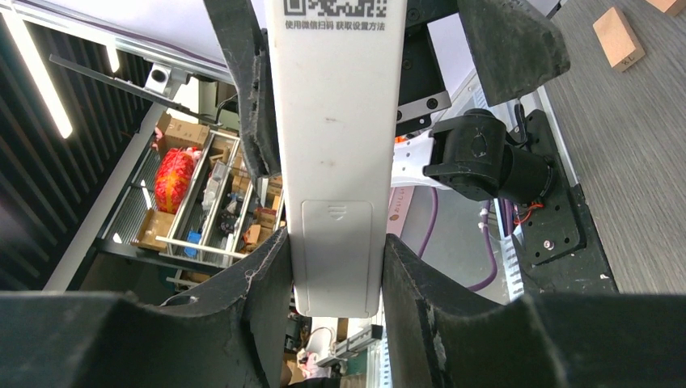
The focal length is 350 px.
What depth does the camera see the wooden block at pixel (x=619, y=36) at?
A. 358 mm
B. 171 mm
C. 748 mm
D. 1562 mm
A
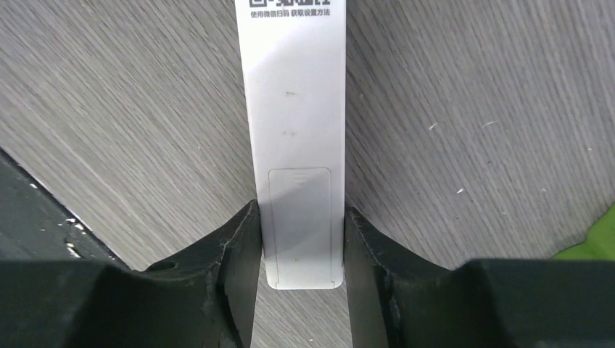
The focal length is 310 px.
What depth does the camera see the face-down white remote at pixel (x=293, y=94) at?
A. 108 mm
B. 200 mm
A
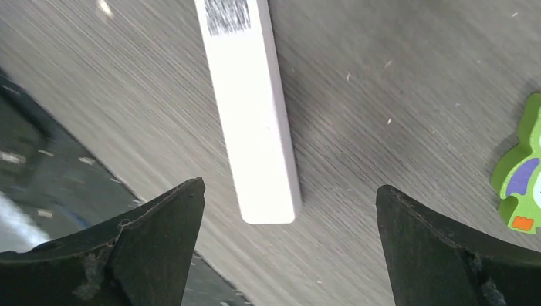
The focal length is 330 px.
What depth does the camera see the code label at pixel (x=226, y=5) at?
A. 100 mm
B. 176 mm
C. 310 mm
B
